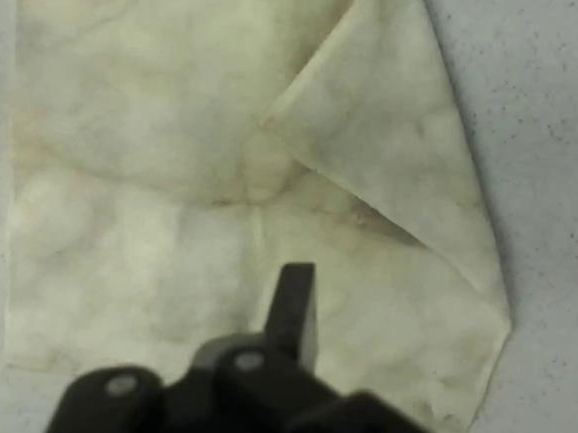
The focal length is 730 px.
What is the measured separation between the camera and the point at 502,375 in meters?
0.439

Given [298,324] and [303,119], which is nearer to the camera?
[298,324]

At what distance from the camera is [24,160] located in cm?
39.2

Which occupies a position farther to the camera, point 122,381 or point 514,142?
point 514,142

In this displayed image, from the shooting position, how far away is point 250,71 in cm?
35.7

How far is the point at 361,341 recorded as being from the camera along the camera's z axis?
42.9cm

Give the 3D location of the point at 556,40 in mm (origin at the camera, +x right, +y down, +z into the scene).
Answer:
(130, -86, 341)

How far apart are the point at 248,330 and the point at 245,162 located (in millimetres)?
105

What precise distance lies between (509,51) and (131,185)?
8.07 inches

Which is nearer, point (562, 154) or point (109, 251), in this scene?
point (562, 154)

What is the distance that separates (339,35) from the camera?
34.0 centimetres

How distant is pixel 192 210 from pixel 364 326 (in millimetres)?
119

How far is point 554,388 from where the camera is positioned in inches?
17.41

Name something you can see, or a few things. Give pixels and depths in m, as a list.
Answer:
- cloth [154, 83]: 0.364 m

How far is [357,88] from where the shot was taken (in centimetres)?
35.0

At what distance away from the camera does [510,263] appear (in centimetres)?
40.1

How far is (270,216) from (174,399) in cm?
27.8

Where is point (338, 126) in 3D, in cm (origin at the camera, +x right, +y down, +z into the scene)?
(2.5, -4.5, 36.2)
